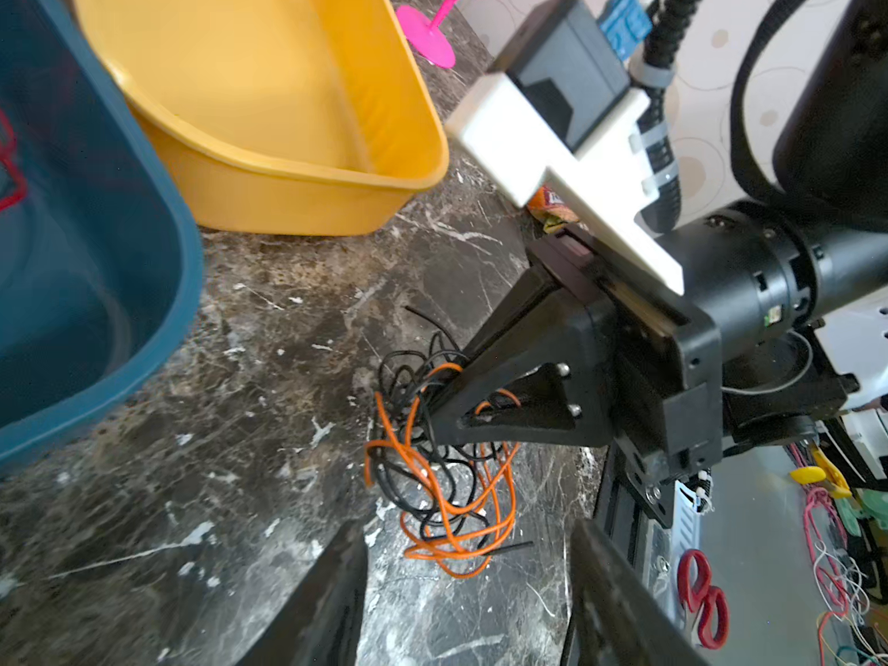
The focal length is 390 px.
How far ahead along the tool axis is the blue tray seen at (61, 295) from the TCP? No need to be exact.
7 centimetres.
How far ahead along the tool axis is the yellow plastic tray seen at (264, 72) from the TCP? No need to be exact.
23 centimetres.
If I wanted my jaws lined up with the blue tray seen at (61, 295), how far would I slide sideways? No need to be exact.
Left 15 centimetres.
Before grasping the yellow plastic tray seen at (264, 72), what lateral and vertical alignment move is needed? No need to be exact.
Left 13 centimetres / up 11 centimetres.
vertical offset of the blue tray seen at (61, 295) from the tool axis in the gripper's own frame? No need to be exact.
Up 3 centimetres.
